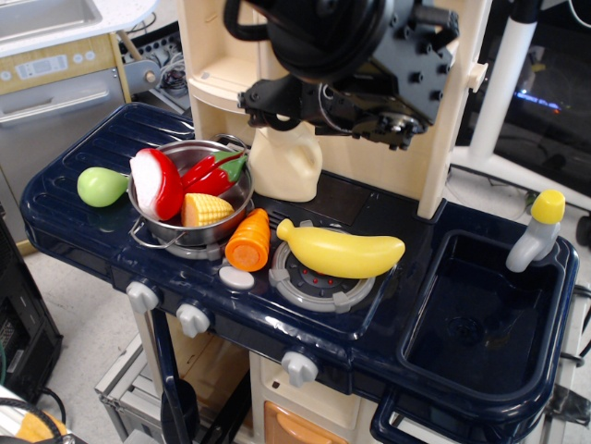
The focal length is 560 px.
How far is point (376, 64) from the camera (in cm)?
21.5
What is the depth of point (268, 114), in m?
0.37
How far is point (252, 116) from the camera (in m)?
0.38
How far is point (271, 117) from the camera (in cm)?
37.5
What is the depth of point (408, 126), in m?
0.27
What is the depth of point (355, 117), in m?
0.31
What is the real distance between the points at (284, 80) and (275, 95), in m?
0.01
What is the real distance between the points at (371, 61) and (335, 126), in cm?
11.1
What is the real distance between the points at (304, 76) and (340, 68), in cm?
1.4
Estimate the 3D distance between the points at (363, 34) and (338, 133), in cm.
21.9
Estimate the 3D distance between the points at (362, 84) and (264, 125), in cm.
15.0
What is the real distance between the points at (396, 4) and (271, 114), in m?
0.17
